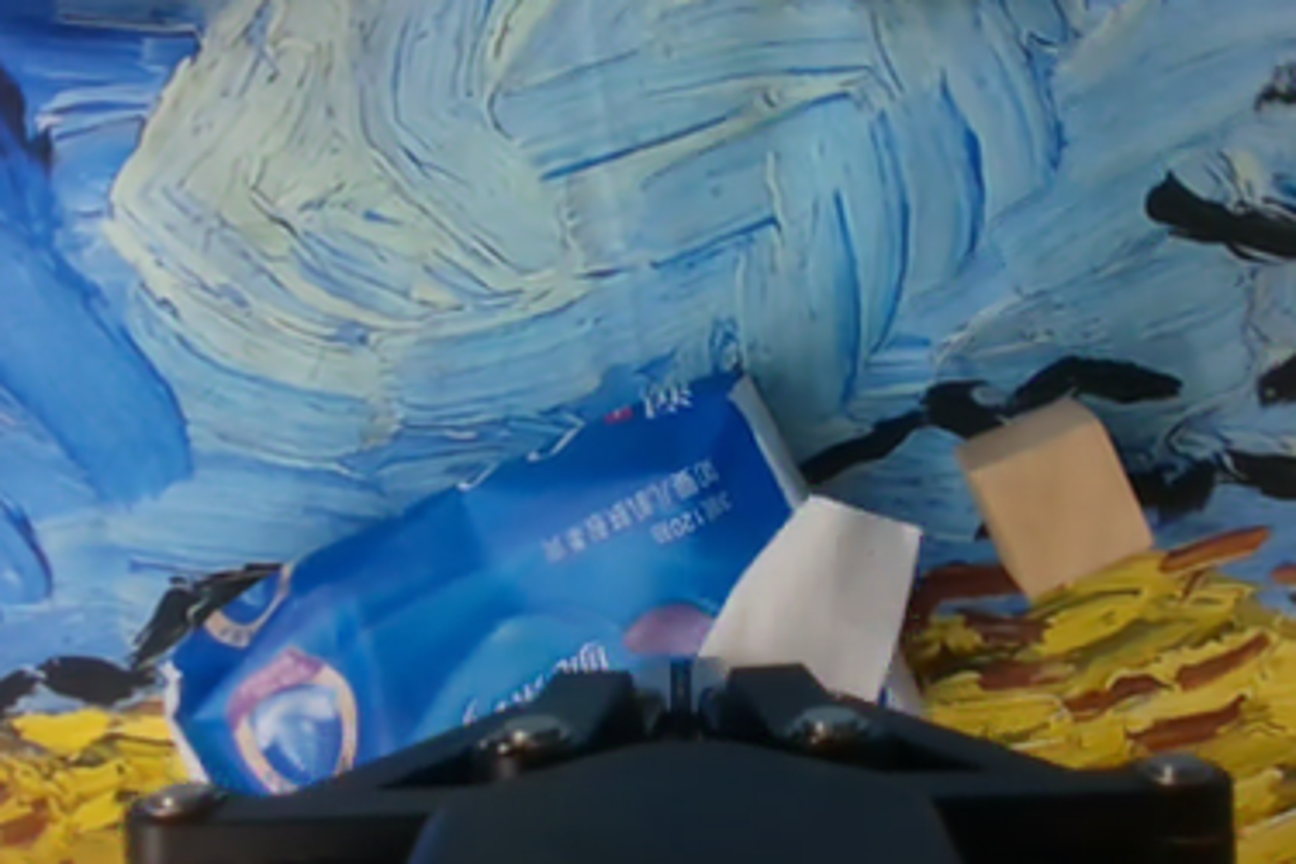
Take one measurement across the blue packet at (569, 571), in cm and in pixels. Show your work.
Actual span ~ 13.8 cm
Edge pixels: (185, 744), (794, 471)
Span in the image = sqrt((794 - 185)**2 + (744 - 471)**2) = 667 px
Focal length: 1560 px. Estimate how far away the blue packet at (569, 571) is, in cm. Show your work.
Distance from the camera = focal length * actual span / span in the image = 1560 * 13.8 / 667 = 32.3 cm
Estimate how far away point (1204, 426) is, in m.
0.360
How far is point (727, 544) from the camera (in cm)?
31.2
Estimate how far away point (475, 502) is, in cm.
32.7
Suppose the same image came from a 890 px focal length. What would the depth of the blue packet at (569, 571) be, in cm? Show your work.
Distance from the camera = focal length * actual span / span in the image = 890 * 13.8 / 667 = 18.4 cm
